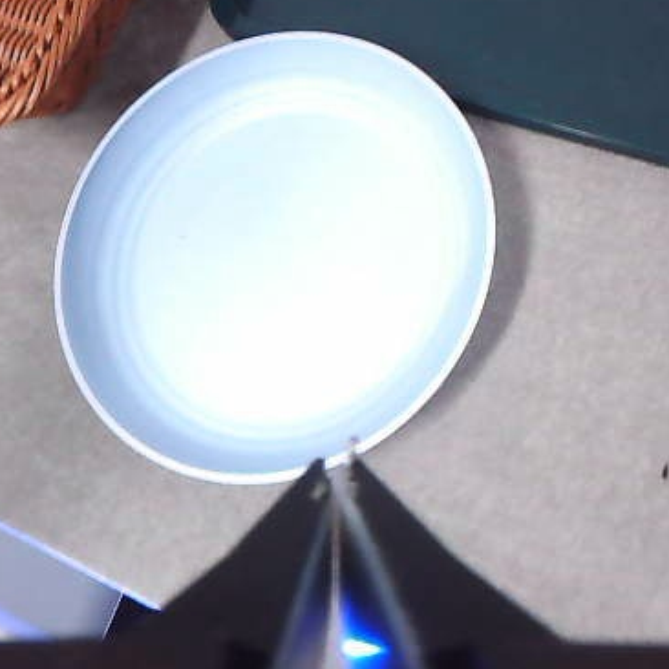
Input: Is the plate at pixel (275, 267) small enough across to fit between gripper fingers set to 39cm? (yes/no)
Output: Yes
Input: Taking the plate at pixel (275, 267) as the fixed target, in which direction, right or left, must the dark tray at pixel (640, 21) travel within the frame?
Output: Left
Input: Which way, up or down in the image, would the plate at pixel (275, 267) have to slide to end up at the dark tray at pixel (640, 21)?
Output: Up
